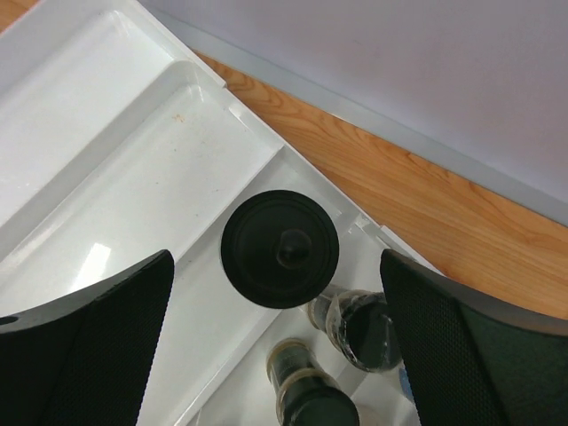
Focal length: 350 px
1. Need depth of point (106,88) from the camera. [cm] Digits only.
28.1
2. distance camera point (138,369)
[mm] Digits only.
111
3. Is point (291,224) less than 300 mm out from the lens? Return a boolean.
True
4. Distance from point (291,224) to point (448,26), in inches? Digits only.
6.2
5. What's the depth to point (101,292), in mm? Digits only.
95
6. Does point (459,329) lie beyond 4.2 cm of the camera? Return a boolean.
True
